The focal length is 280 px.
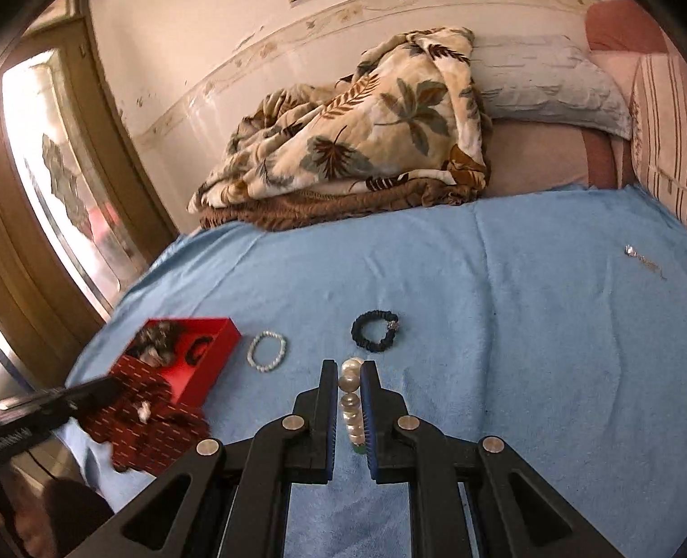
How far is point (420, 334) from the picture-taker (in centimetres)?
28.1

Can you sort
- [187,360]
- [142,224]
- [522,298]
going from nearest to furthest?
[522,298], [187,360], [142,224]

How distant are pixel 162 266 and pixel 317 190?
531 mm

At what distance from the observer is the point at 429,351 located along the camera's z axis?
25.9 cm

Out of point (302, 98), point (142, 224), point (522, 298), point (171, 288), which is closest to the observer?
point (522, 298)

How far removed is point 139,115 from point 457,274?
60.45 inches

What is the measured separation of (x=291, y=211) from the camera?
643 millimetres

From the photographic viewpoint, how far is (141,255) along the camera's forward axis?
1.05 metres

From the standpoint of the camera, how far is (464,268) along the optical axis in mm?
340

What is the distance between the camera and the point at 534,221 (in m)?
0.37

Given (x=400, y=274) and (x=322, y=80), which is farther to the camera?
(x=322, y=80)

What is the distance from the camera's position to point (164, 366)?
1.146ft

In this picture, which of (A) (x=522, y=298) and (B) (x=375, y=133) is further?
(B) (x=375, y=133)

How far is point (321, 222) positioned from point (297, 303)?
277 mm

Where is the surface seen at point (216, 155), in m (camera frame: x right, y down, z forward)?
(-0.536, -0.532, 1.001)

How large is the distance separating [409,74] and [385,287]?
1.378 ft

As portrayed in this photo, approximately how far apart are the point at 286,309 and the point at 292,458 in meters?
0.33

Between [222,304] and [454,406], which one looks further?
[222,304]

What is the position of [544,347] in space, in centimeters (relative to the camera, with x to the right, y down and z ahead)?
(19.4, 6.2, 20.9)

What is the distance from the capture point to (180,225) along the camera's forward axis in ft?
4.04

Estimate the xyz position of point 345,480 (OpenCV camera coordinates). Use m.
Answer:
(0.002, 0.160, 0.177)

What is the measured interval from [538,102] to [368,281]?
480mm

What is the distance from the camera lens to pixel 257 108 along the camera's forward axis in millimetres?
765
